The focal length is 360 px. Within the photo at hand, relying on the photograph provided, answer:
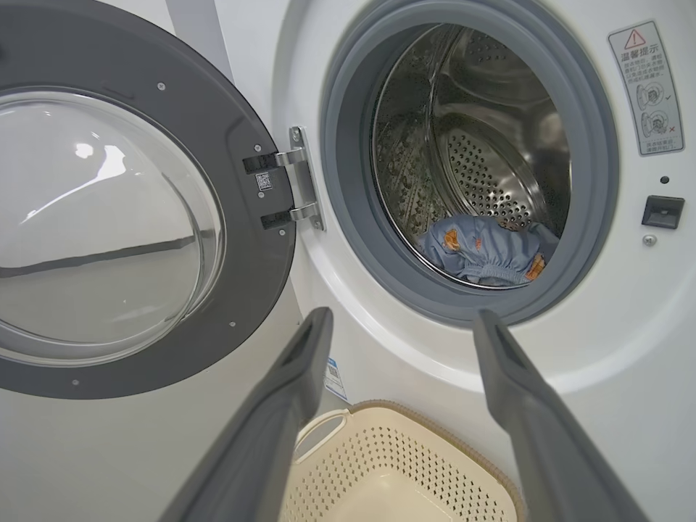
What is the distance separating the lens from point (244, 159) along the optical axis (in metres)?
0.426

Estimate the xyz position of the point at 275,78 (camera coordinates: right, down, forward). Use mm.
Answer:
(-81, -206, 411)

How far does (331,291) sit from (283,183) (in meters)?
0.164

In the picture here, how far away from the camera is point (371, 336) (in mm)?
496

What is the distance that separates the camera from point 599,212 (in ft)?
0.779

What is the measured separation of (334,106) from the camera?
1.255 feet

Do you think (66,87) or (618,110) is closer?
(618,110)

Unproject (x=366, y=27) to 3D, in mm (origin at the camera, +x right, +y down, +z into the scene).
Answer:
(17, -209, 313)

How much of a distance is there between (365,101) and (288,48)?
98 mm

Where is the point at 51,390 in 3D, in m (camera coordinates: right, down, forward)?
(-0.363, 0.160, 0.468)

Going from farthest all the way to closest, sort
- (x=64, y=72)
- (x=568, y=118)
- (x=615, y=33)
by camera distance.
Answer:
1. (x=64, y=72)
2. (x=568, y=118)
3. (x=615, y=33)

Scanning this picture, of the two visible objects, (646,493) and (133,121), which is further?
(133,121)

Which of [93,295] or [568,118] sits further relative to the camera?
[93,295]

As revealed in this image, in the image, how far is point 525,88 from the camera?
19.71 inches

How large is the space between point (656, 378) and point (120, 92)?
21.13 inches

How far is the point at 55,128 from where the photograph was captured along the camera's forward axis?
36.2 centimetres

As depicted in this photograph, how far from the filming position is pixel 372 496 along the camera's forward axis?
1.727ft

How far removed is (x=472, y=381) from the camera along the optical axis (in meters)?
0.394

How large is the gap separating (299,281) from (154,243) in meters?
0.217

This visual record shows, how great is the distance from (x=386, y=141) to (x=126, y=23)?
362 mm

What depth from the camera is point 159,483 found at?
0.669 m

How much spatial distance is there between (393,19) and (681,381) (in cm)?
36.4

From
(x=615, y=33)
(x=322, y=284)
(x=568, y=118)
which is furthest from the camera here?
(x=322, y=284)
